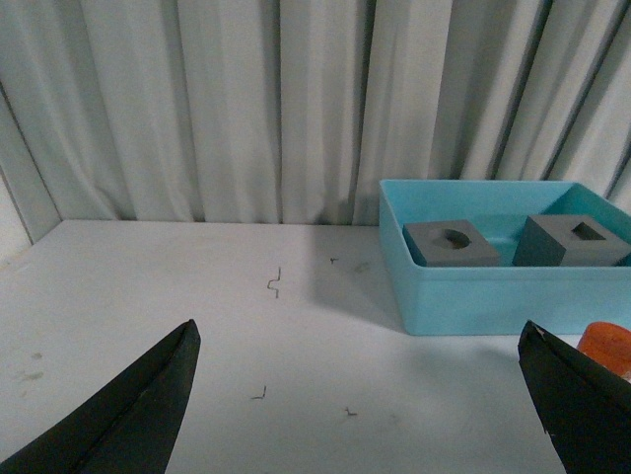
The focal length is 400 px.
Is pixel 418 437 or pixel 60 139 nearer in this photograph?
pixel 418 437

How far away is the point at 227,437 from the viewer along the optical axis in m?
0.353

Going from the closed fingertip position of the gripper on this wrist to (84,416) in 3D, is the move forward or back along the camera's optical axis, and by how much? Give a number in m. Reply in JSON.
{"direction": "back", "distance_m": 0.034}

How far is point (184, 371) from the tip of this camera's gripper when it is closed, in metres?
0.041

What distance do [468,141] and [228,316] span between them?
43.9cm

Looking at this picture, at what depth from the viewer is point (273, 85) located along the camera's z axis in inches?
22.10

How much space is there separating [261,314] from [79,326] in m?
0.219

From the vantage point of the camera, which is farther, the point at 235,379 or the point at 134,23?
the point at 134,23

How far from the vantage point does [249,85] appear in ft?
1.821

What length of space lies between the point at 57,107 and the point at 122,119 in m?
0.093

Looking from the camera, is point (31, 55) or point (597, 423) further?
point (31, 55)

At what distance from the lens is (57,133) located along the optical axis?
0.580m

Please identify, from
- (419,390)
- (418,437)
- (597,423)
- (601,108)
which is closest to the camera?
(597,423)

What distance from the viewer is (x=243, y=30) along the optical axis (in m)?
0.516

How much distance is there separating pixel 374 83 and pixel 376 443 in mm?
443

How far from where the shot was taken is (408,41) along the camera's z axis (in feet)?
1.669

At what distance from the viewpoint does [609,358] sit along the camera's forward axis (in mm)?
339

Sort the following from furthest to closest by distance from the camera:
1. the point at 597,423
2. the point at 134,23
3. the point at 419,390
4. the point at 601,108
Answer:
1. the point at 601,108
2. the point at 134,23
3. the point at 419,390
4. the point at 597,423

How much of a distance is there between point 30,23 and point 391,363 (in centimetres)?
62.0

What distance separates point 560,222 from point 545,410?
1.745ft

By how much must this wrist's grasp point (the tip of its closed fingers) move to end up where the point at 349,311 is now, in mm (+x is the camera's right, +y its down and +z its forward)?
(35, 65, 400)

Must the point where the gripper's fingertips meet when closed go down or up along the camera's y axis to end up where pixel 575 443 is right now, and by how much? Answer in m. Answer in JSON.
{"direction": "down", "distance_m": 0.021}

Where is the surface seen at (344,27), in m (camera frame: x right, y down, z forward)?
(0.039, -0.284, 0.515)

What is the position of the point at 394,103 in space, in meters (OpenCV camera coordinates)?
(0.111, -0.195, 0.549)

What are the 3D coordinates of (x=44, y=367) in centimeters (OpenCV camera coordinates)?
(-28.9, 13.3, 41.7)

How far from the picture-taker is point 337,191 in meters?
0.650

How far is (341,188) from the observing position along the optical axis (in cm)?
64.5
